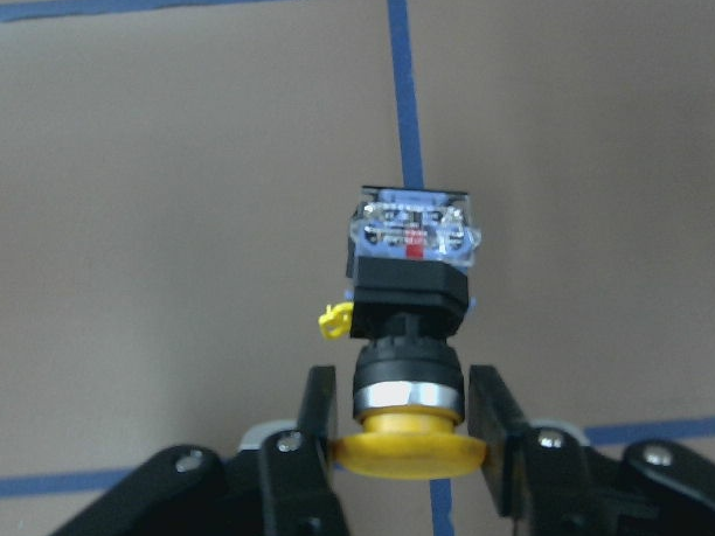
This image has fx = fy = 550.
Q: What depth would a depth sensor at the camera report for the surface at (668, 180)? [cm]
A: Approx. 26.1 centimeters.
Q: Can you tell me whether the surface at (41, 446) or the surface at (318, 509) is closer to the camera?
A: The surface at (318, 509).
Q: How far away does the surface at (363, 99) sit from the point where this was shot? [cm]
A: Approx. 26.3 centimeters.
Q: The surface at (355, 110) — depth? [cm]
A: Approx. 26.3 centimeters.
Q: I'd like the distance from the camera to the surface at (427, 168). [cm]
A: Approx. 26.0 centimeters.
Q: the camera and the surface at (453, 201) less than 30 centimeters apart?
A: Yes.
